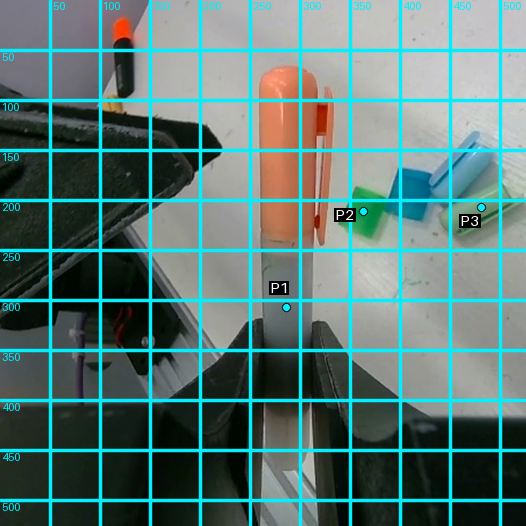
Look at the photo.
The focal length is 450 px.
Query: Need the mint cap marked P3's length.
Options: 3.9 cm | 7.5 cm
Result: 3.9 cm
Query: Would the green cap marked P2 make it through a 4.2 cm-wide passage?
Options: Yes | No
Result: Yes
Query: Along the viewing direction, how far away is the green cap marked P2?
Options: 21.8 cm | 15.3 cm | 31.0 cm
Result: 31.0 cm
